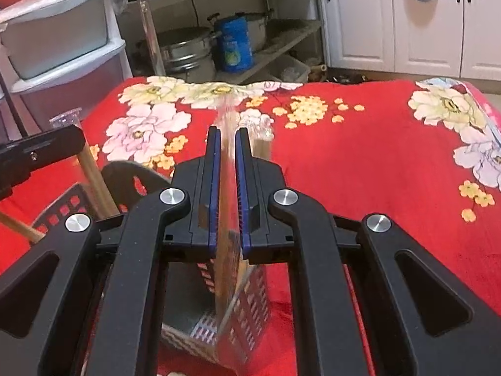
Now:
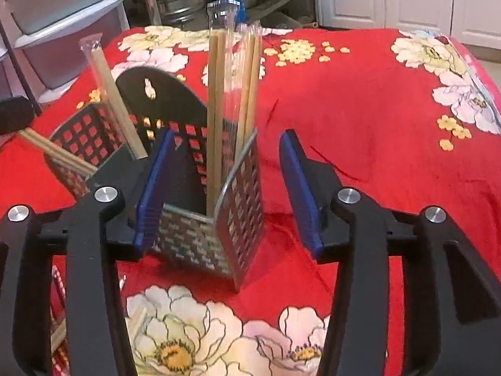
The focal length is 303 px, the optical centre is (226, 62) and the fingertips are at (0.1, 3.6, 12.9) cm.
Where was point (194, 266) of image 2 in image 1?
[194, 356]
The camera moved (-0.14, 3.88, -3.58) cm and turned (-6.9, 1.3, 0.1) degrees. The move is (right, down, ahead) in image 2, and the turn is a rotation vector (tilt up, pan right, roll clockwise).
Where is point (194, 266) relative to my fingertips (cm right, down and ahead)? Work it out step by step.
In image 1: (194, 356)
Lens distortion: too large to triangulate
Depth by eye ≈ 21.4 cm
Right of the camera ≈ -2.7 cm
Down from the camera ≈ 17.3 cm
Offset = (right, down, depth) - fingertips = (-2.7, 17.3, 21.4) - (0.1, 3.6, 12.9) = (-2.8, 13.7, 8.5) cm
Between the fingers? no
